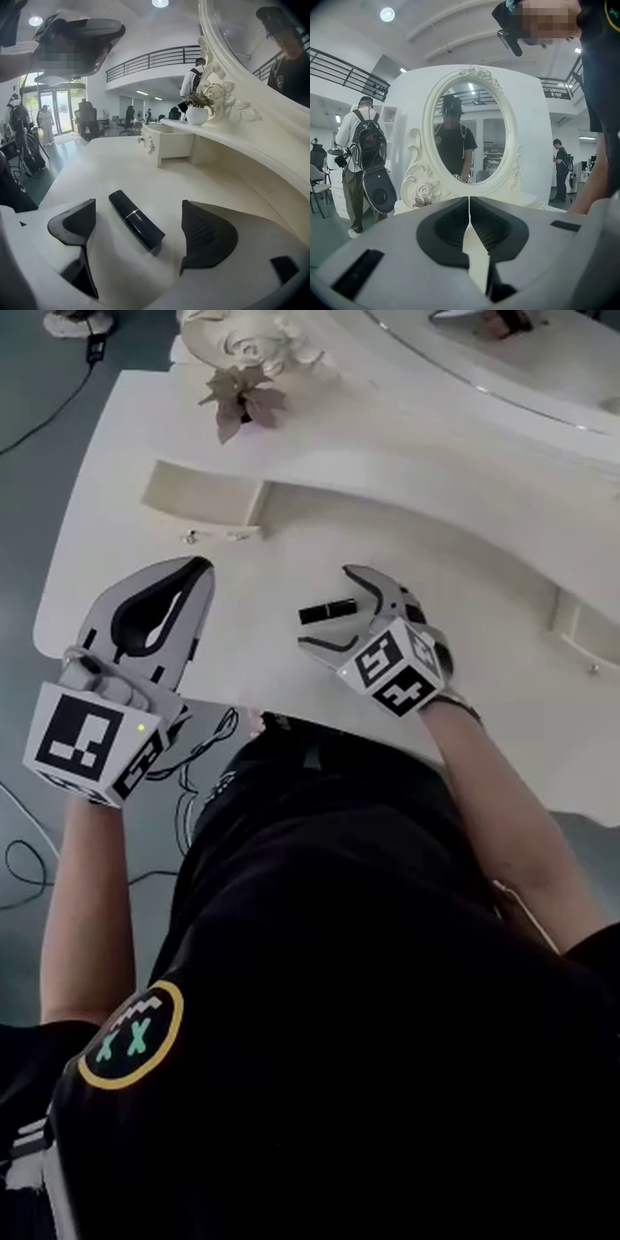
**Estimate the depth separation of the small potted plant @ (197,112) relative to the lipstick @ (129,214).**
128 mm

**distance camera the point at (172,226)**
92 mm

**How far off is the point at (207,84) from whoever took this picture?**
239 mm

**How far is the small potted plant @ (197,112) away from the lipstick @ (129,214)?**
252 mm

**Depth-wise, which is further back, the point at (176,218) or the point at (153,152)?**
the point at (153,152)

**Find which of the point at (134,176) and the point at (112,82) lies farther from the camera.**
the point at (112,82)

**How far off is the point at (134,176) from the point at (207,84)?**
352 mm

